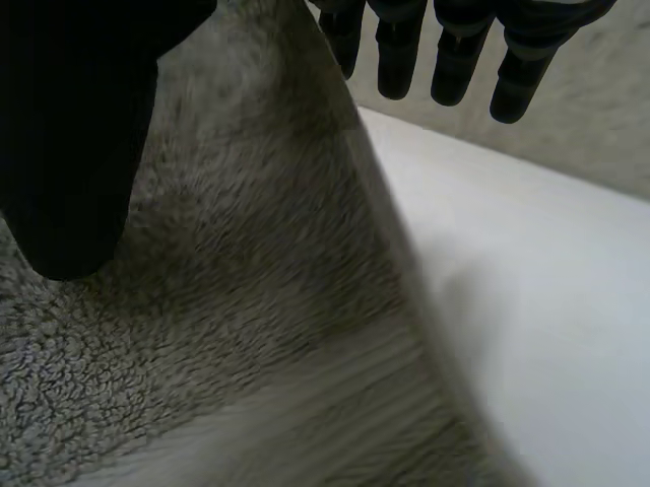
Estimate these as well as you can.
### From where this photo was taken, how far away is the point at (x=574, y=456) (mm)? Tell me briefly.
The camera is 244mm from the point at (x=574, y=456).

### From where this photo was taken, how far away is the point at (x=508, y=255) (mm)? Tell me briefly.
The camera is 378mm from the point at (x=508, y=255).

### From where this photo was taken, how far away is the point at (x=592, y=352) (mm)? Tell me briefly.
The camera is 298mm from the point at (x=592, y=352).

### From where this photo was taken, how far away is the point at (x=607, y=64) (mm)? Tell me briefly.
The camera is 441mm from the point at (x=607, y=64).

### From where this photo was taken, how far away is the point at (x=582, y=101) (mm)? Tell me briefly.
The camera is 465mm from the point at (x=582, y=101).

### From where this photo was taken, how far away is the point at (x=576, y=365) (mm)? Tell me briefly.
The camera is 290mm from the point at (x=576, y=365).

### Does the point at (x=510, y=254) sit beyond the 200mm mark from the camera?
Yes.

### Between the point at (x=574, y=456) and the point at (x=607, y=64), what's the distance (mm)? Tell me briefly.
Just about 417mm.

